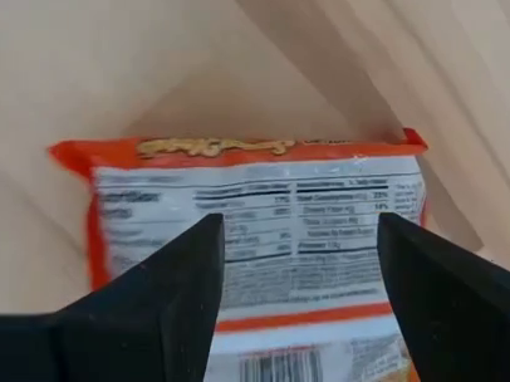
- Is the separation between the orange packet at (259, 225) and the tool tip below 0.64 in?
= No.
